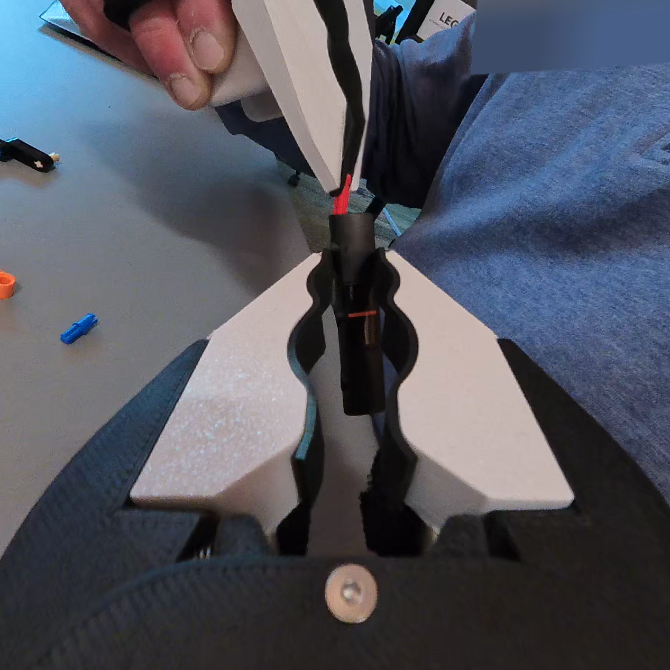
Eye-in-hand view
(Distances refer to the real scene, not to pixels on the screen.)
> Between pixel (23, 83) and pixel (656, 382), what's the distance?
0.402 m.
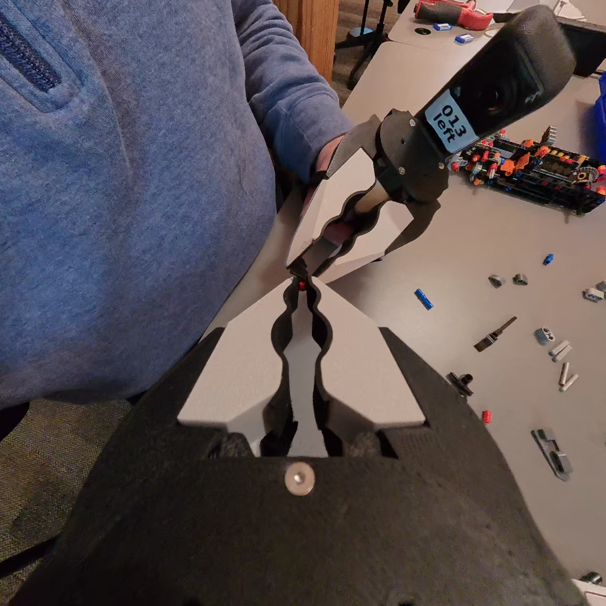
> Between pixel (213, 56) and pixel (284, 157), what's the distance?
0.126 m.
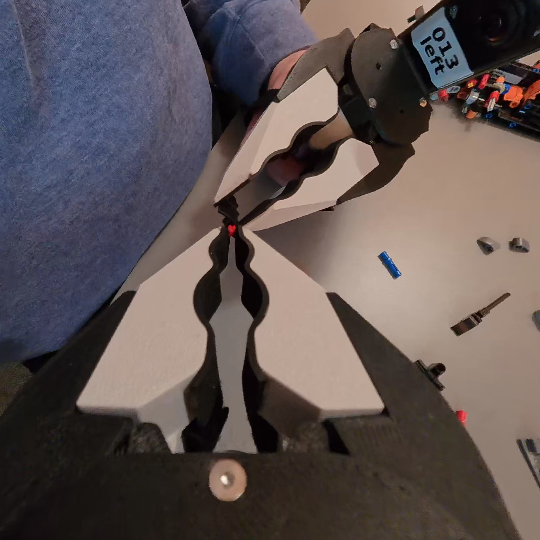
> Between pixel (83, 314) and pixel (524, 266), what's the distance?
0.364 m.
